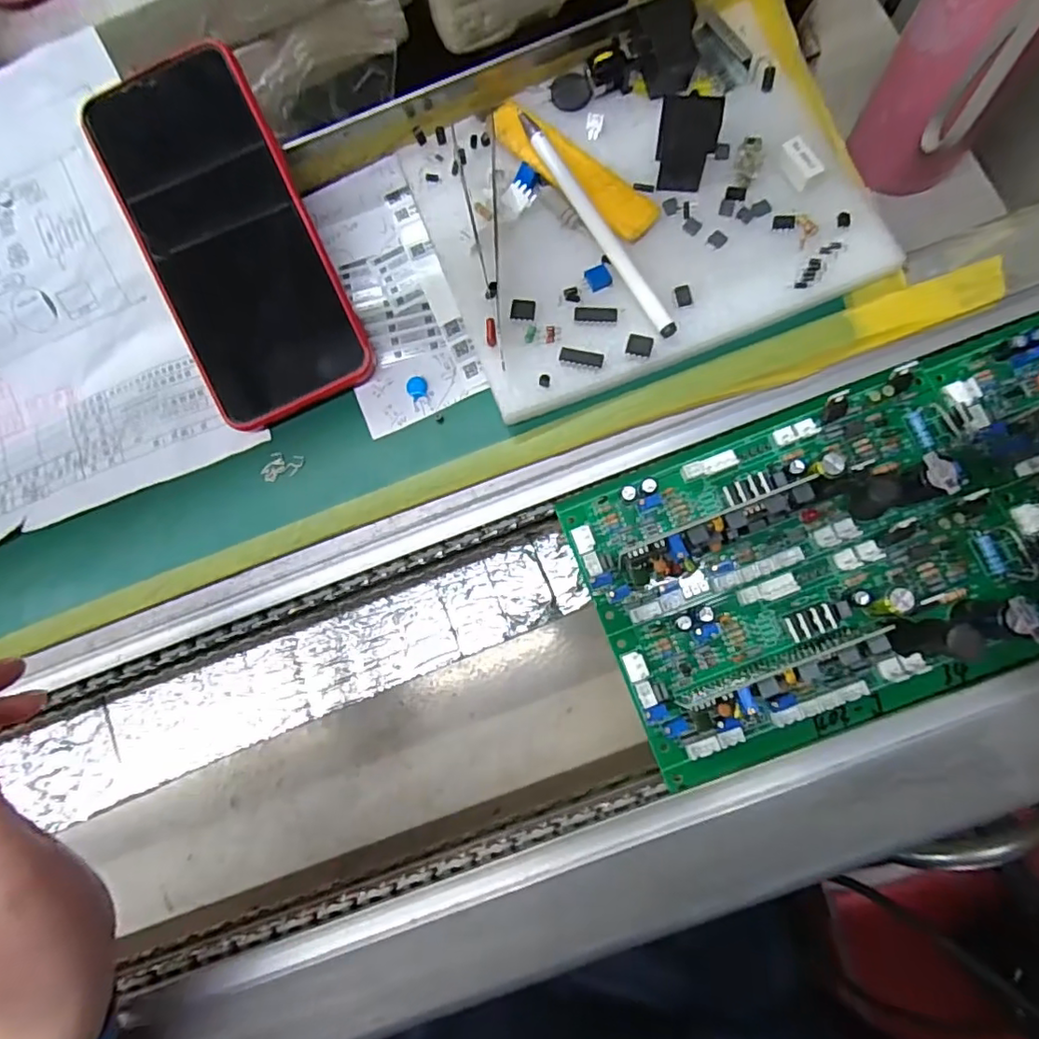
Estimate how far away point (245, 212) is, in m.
0.267
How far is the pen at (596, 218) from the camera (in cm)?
26.7
